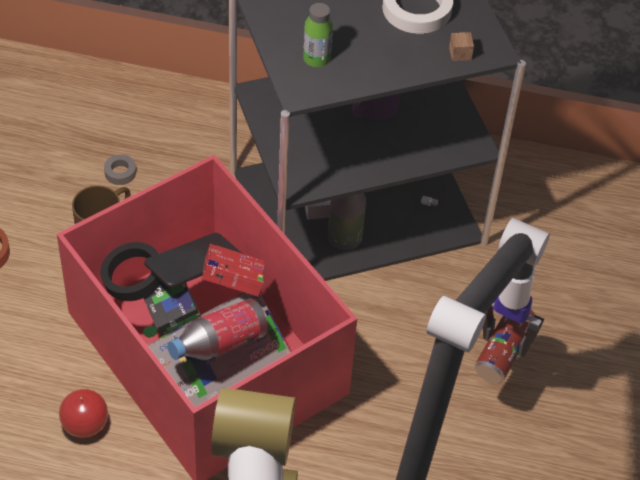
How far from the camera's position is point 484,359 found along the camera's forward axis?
2433mm

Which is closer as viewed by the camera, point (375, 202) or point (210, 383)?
point (210, 383)

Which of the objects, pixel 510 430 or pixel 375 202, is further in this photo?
pixel 375 202

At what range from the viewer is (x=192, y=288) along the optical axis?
2.65 meters

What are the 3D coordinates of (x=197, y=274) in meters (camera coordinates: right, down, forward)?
(-0.196, 0.055, 2.454)

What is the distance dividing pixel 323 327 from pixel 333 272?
21.5 cm

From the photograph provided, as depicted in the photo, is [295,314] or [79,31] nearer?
[295,314]

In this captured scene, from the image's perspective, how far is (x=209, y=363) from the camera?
2432 mm

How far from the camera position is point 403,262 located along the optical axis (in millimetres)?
2707

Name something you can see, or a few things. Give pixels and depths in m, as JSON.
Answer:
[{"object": "can", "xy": [501, 350], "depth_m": 2.439}]

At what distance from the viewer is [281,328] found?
2607mm

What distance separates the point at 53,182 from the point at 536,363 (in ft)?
3.04

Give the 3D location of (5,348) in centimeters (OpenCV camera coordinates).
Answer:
(-52.6, 18.1, 256.2)

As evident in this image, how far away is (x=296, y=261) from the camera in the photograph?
2445 mm

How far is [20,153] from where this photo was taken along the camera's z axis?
111.11 inches

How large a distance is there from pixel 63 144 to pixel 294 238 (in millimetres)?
480

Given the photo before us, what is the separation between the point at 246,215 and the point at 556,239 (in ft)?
1.93

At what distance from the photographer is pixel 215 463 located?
2.41 metres
